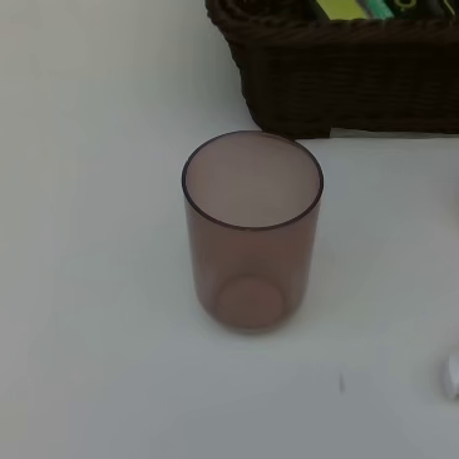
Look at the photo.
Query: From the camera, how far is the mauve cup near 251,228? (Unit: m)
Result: 0.36 metres
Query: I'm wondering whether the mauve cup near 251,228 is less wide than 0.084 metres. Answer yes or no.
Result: yes
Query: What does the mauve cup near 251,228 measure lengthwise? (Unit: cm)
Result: 11 centimetres
